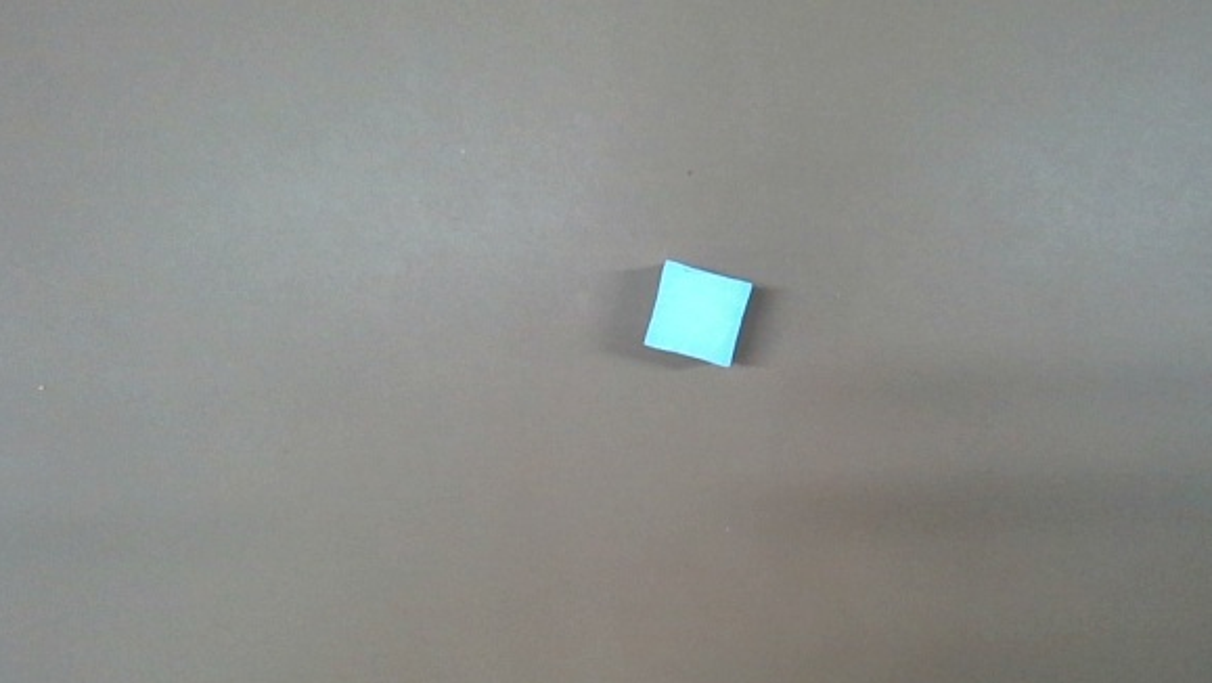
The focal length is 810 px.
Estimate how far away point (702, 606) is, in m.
0.646
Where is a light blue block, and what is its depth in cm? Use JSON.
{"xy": [700, 306], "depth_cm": 54.9}
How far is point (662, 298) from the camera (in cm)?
55.1
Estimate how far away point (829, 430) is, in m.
0.618
